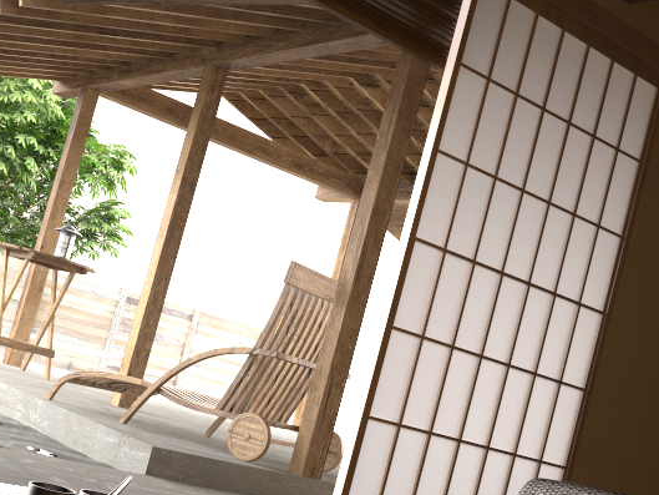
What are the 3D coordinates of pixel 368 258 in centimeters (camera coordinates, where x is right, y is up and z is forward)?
(16, -5, 460)

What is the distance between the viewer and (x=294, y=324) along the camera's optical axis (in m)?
4.77

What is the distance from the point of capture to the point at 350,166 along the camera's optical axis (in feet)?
29.0

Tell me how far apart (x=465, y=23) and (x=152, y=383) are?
2183 mm

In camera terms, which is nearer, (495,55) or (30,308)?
(495,55)

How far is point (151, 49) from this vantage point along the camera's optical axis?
627 cm

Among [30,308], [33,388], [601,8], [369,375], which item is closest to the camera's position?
[369,375]

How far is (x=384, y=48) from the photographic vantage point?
6.09 m

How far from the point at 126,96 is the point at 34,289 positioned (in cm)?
148

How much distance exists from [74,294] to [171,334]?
3.18 ft

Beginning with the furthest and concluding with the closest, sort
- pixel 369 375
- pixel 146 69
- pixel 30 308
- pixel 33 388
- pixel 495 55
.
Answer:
pixel 30 308
pixel 146 69
pixel 33 388
pixel 495 55
pixel 369 375

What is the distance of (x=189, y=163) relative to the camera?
6.11 meters

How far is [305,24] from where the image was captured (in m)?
5.46

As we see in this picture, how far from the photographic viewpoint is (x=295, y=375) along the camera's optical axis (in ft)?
16.3

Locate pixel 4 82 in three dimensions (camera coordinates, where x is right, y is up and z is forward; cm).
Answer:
(-438, 221, 1521)

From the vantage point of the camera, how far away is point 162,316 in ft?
31.8

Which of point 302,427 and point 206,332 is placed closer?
point 302,427

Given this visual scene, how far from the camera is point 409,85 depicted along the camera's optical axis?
15.4 ft

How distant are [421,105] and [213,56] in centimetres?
173

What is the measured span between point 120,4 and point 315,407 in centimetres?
182

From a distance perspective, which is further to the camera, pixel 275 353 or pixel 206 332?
pixel 206 332

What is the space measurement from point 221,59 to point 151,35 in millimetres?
397

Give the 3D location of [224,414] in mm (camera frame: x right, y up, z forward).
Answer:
(-435, -695, 4575)
